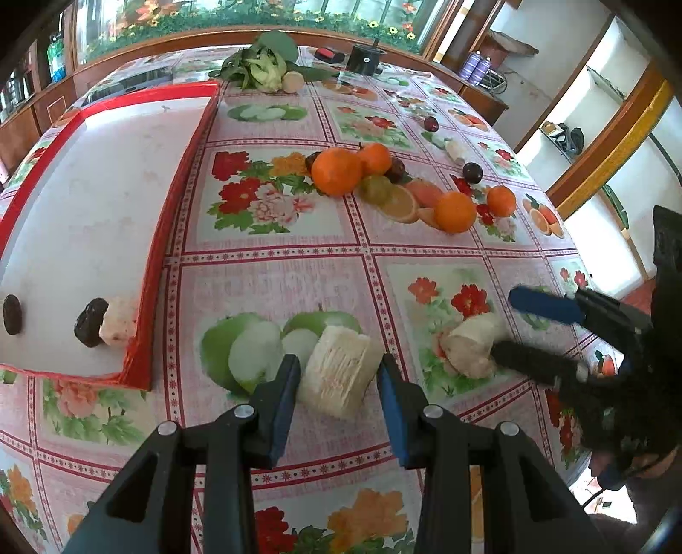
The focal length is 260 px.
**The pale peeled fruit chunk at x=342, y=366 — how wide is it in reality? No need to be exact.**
3 centimeters

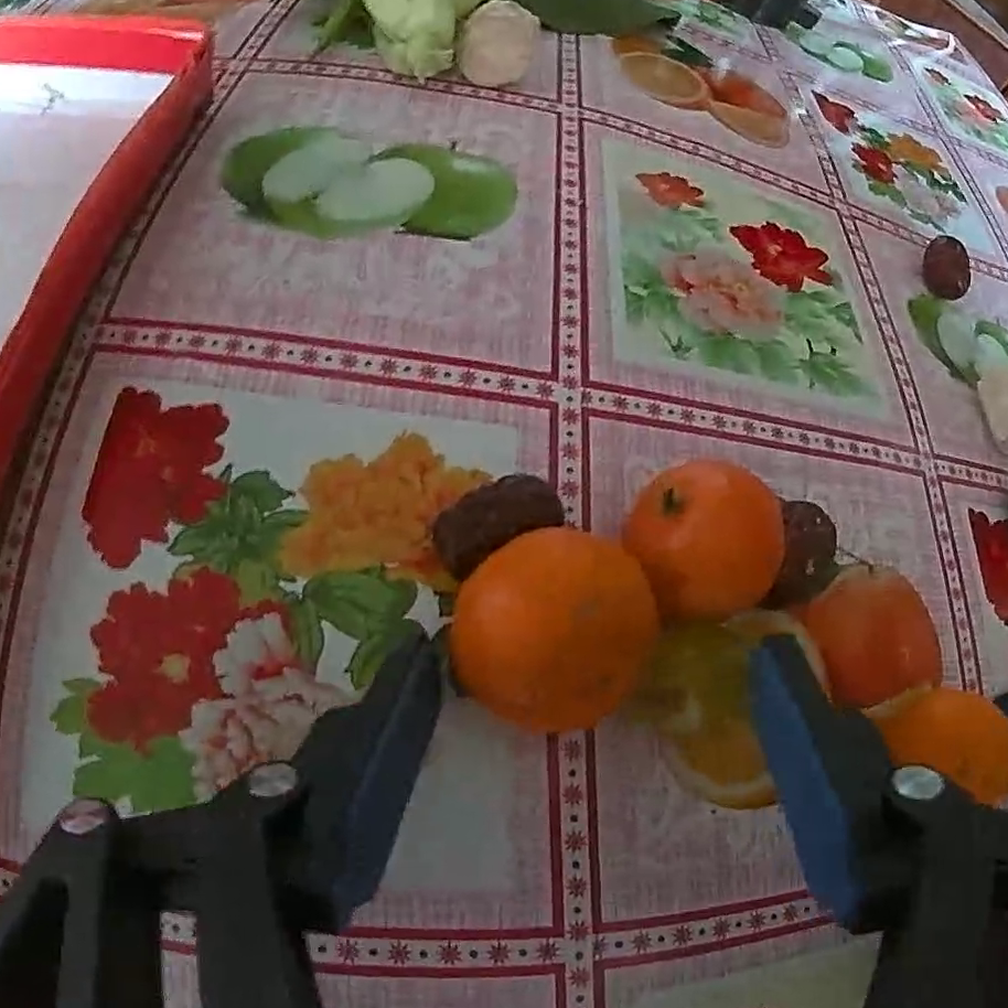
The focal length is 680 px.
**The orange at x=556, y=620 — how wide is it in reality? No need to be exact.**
3 centimeters

